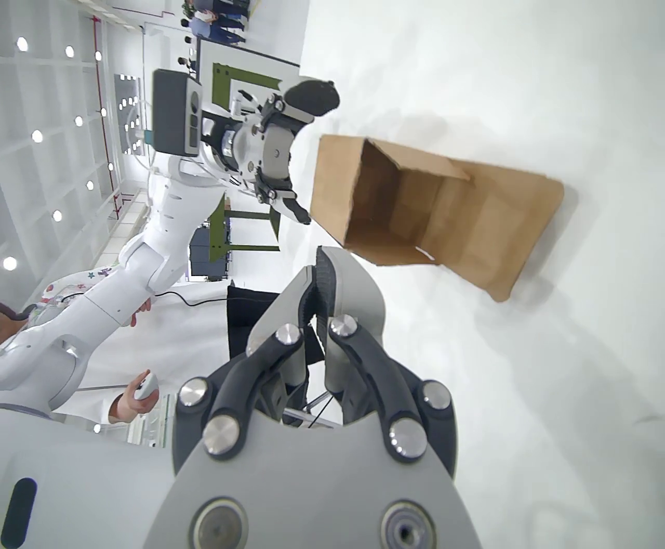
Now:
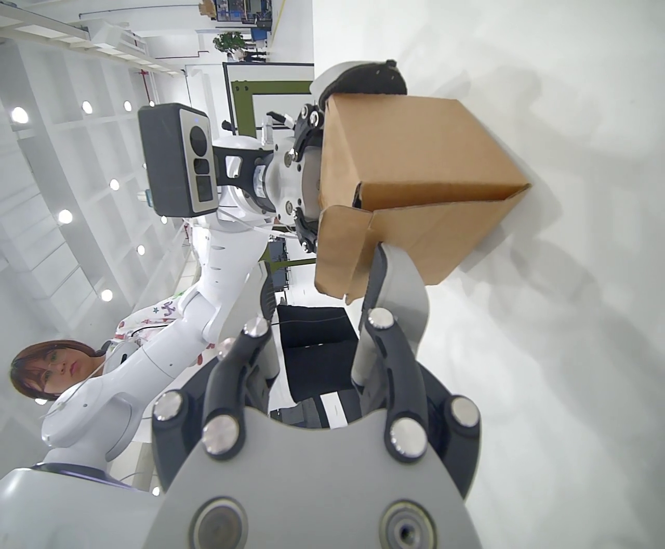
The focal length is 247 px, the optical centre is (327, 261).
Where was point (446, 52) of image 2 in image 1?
[395, 107]
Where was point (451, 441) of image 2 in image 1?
on the gripper
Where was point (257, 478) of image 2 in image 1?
on the gripper
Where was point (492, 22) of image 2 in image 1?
[420, 100]
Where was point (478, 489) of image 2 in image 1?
hidden
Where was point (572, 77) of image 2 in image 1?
[448, 141]
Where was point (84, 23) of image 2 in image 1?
out of view
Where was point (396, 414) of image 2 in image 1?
on the gripper
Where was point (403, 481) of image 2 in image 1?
on the gripper
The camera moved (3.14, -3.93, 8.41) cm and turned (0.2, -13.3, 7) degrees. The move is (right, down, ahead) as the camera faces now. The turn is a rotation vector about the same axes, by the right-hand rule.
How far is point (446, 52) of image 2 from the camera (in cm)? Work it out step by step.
In image 1: (395, 107)
Lens distortion: too large to triangulate
Depth by eye ≈ 14.5 cm
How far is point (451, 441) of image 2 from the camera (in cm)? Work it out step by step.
In image 1: it moves with the camera, so can't triangulate
Depth by eye ≈ 5.8 cm
